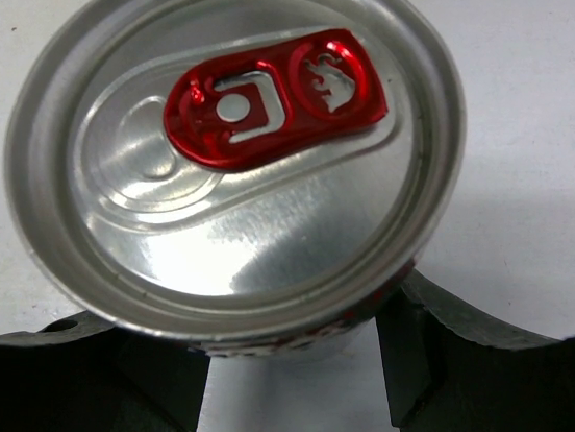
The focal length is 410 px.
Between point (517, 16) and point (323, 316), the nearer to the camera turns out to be point (323, 316).
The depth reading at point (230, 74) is 8.0 centimeters.
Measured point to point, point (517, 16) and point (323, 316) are 21.7 centimeters apart.
